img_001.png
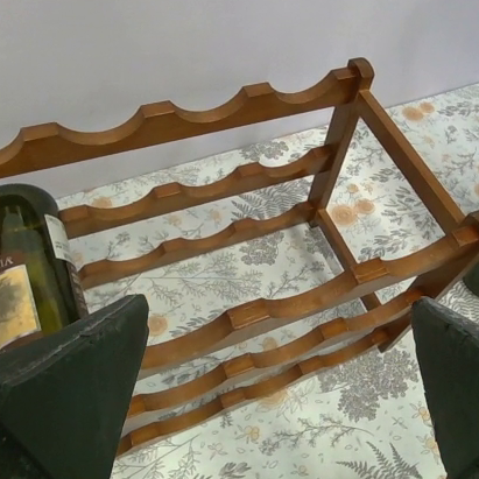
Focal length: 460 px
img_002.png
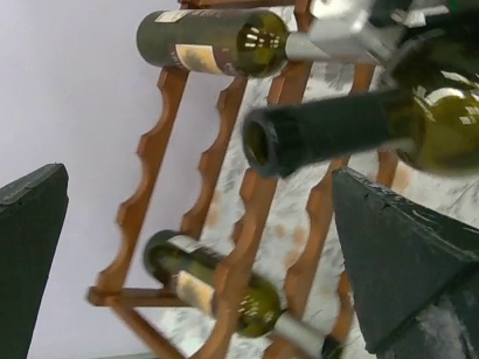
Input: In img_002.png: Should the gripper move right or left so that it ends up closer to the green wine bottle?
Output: Right
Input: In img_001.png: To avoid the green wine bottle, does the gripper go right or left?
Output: Right
